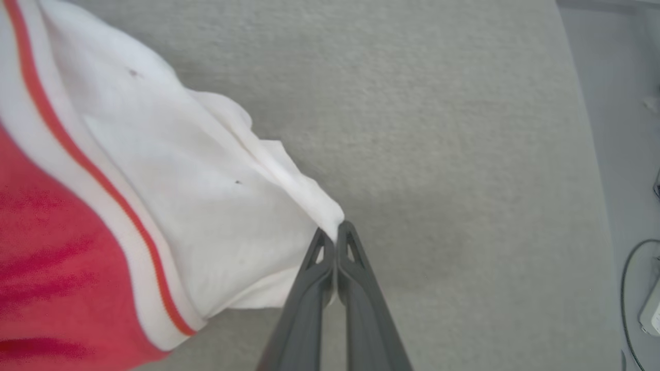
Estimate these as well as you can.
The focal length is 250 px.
1. camera to the surface at [340, 38] distance pls
A rough figure will do. Write numbers in words.
seven inches
2. Compare the depth of the surface at [414, 339] and the surface at [599, 327]. Which is farther?
the surface at [599, 327]
3. What's the distance to the surface at [446, 272] from the camera position? A rough figure will do. Write numbers in words.
six inches
4. How far does the camera sit from the surface at [416, 254]? A rough figure will do. Write numbers in words.
six inches
5. Say the depth of the surface at [458, 128]. A rough figure will do. Write numbers in words.
seven inches
